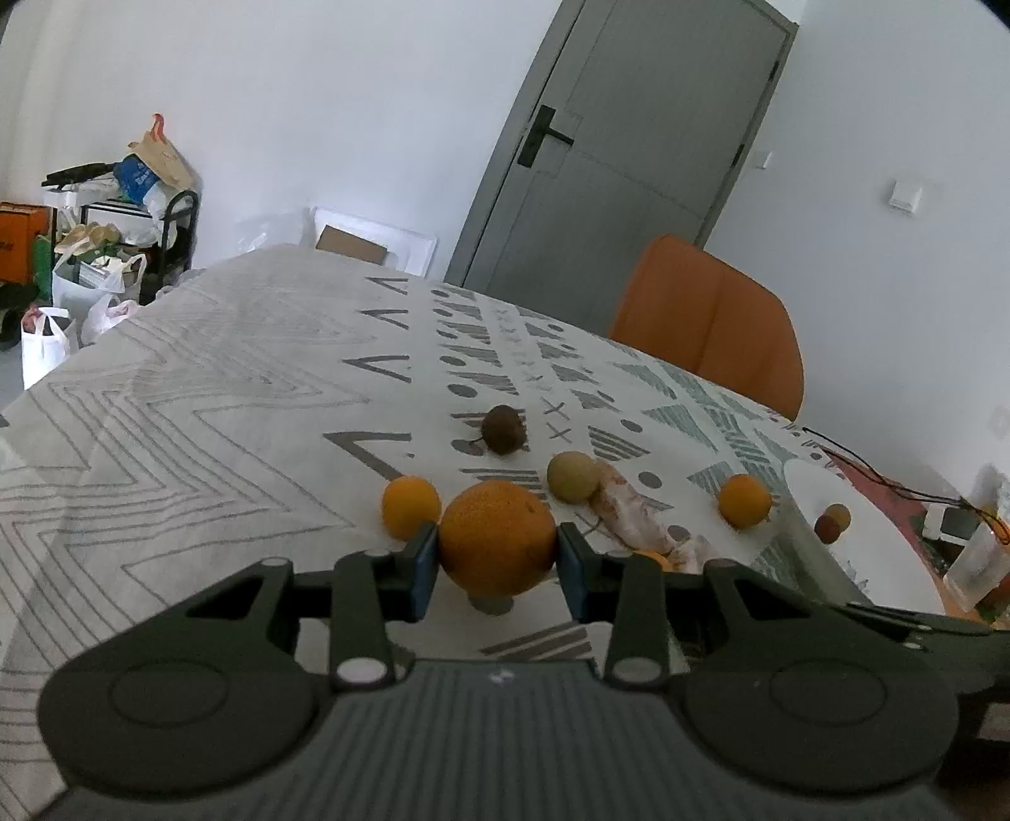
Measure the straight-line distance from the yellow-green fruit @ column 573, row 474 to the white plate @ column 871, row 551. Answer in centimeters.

32.6

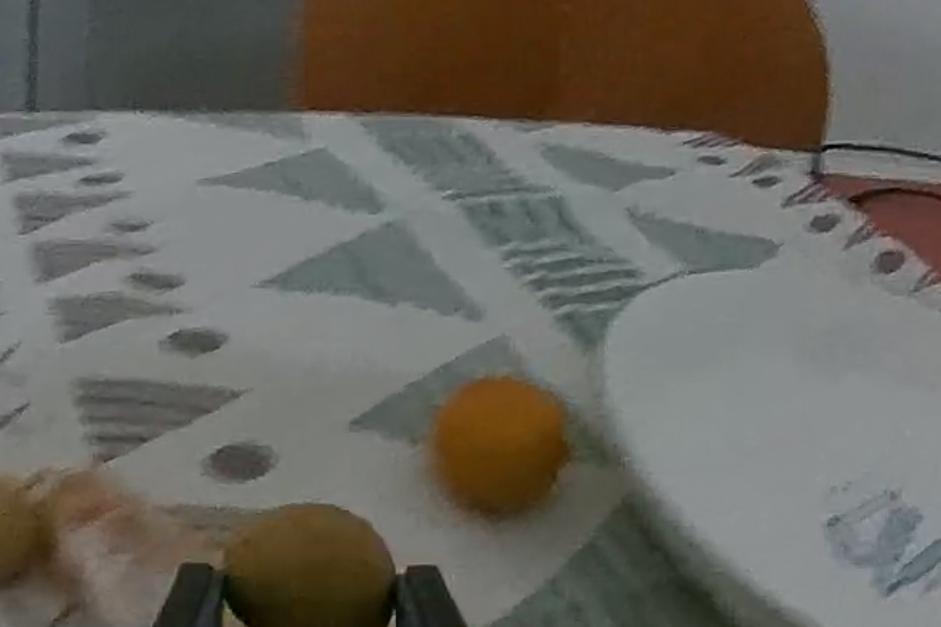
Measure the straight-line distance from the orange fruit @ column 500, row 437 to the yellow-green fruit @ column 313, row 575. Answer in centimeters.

16.1

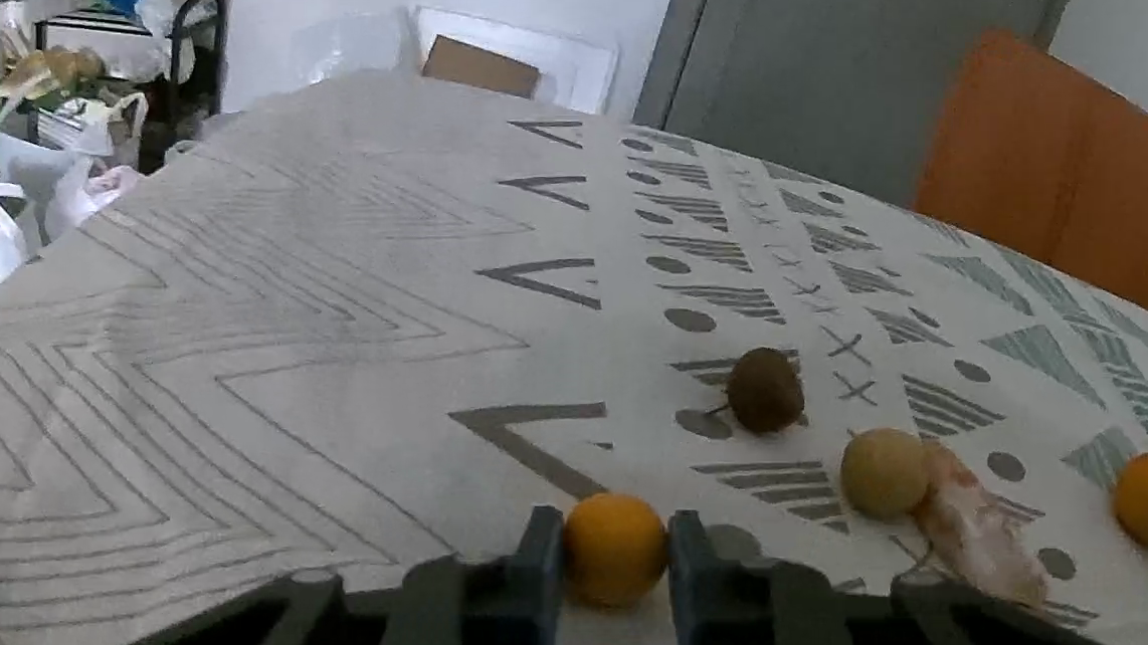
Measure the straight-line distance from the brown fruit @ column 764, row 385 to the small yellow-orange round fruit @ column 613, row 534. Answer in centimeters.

10.7

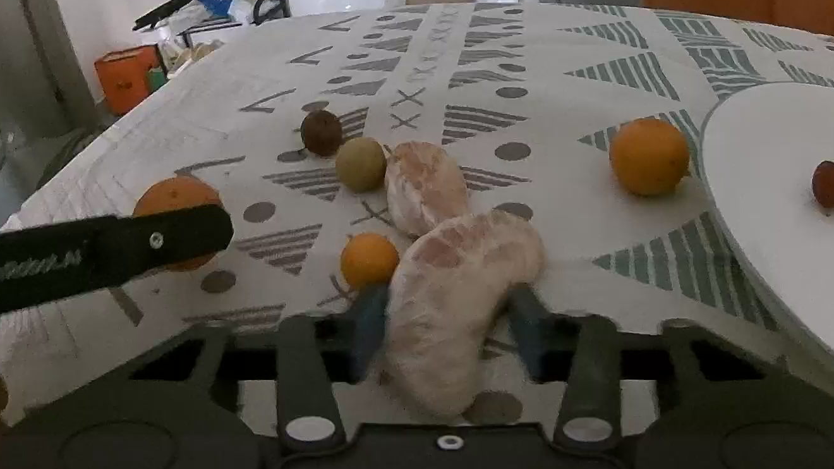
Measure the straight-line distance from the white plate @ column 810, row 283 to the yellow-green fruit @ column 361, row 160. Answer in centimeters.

21.7

